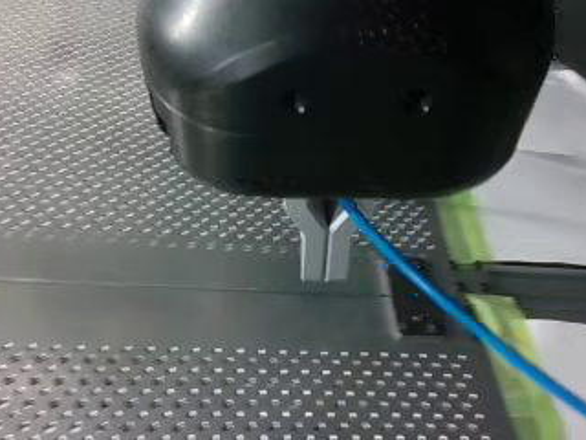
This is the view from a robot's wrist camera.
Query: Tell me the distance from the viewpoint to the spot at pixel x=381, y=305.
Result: 22.5 in
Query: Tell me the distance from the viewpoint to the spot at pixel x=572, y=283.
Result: 25.3 in
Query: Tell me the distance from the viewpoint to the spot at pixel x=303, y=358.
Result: 20.3 in
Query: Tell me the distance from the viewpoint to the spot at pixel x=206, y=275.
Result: 22.0 in
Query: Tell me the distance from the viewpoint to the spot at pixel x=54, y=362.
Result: 18.6 in
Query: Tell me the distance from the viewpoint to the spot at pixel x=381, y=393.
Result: 20.0 in
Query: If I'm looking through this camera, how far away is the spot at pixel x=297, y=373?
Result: 19.9 in
